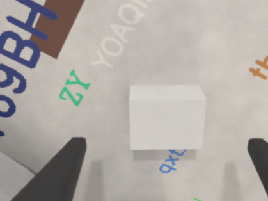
The estimated depth of the block near <166, 117> from the camera is 6.3 in.
Measured from the camera, the surface at <161, 0> is 5.9 in away.
The camera sees the surface at <222, 124> at a depth of 7.2 in.
From the surface at <139, 47> to the block near <166, 117> it is 1.7 in.
